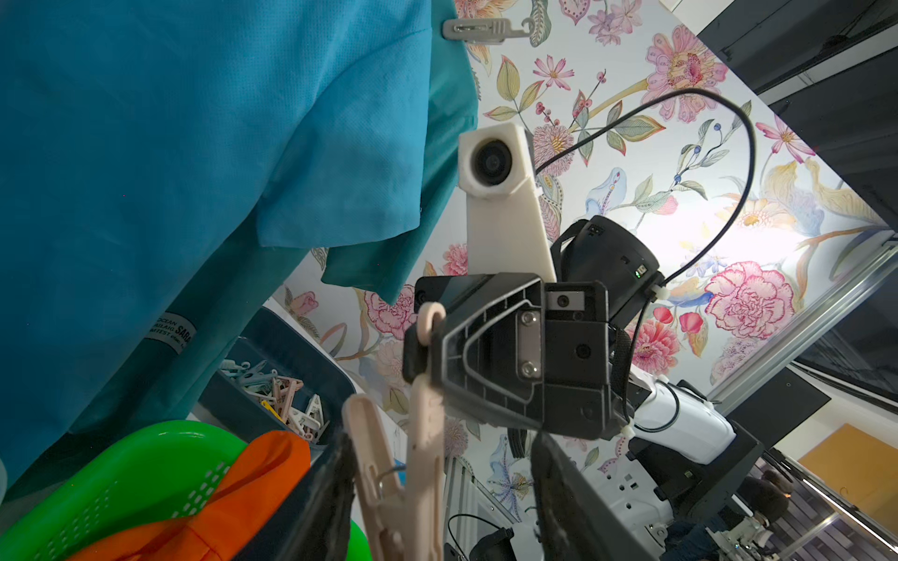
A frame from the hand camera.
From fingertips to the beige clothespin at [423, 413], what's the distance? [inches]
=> 0.8 inches away.
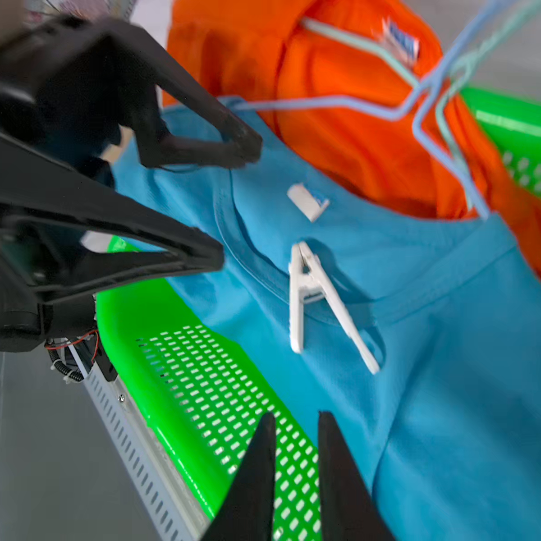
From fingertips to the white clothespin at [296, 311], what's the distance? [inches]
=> 2.8 inches away.
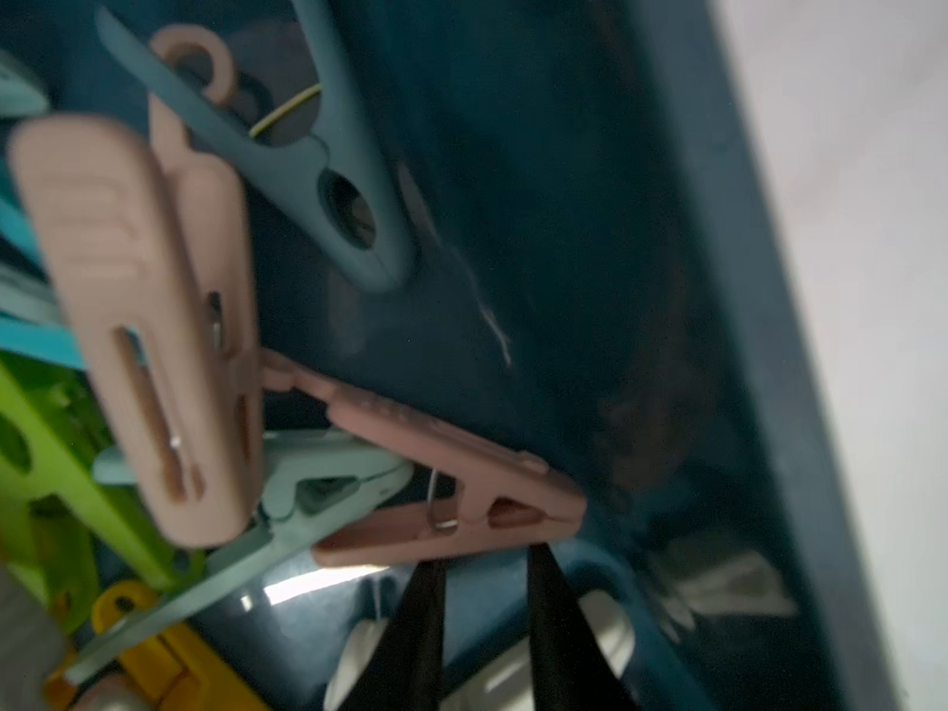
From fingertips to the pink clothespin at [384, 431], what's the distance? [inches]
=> 1.8 inches away.
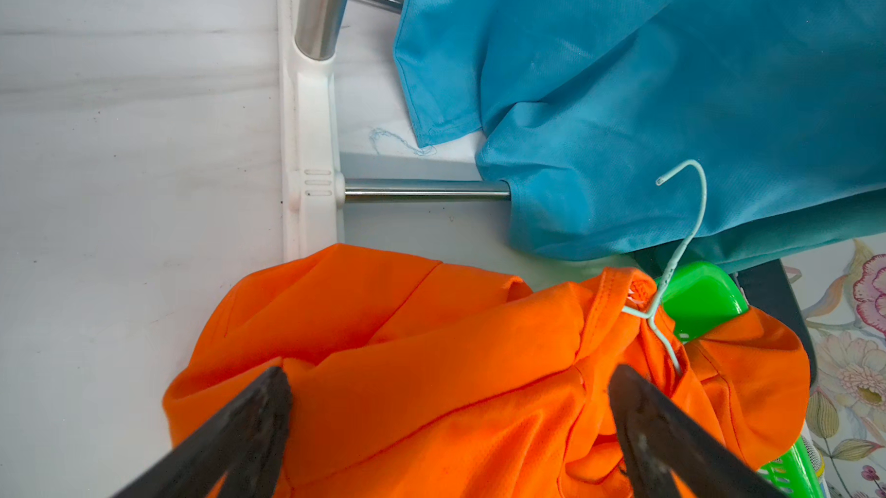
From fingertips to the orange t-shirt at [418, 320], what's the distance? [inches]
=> 1.8 inches away.
